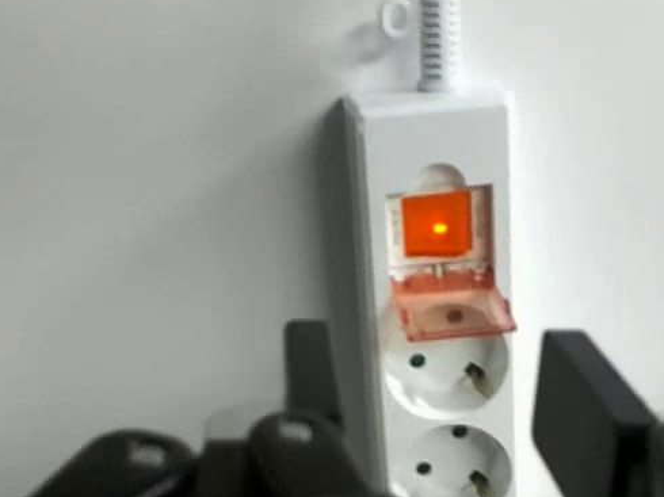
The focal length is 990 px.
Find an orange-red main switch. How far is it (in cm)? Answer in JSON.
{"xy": [432, 211], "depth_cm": 32.4}
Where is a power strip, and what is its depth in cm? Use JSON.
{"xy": [426, 134], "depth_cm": 30.8}
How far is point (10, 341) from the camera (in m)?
0.36
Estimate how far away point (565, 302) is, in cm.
36.5
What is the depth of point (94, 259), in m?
0.35
